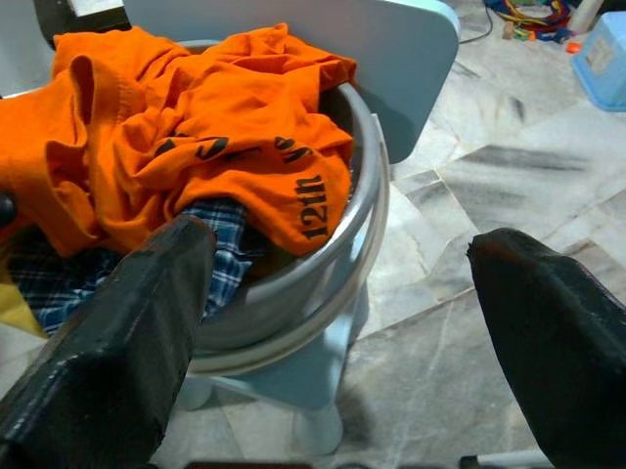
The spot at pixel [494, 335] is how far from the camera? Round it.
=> I'd estimate 9 cm.
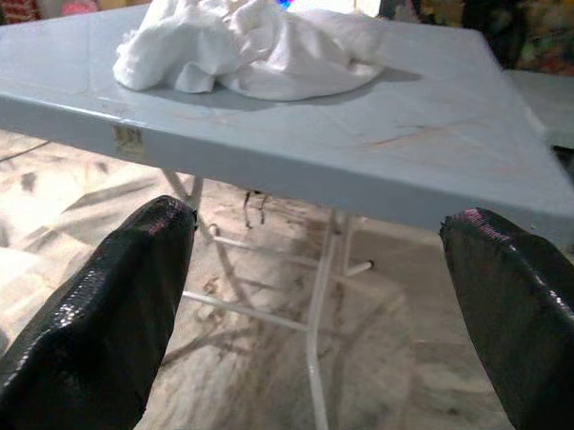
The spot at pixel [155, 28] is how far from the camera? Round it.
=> I'd estimate 38 cm.
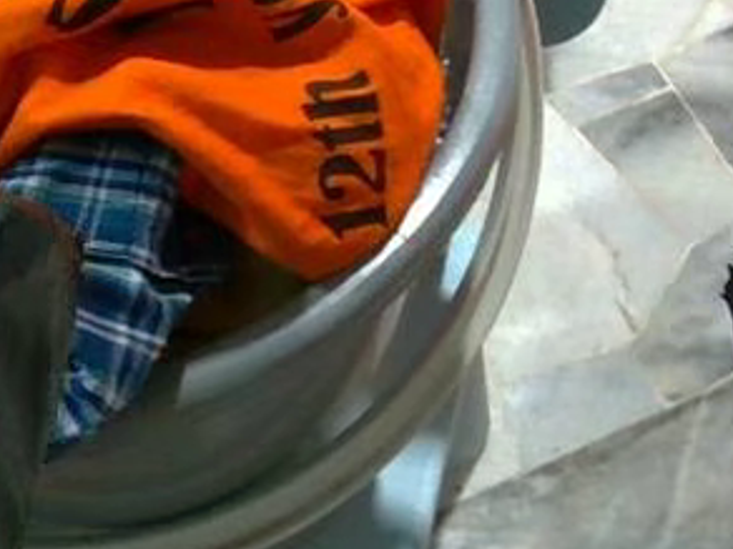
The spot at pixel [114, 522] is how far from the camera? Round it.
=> I'd estimate 35 cm.
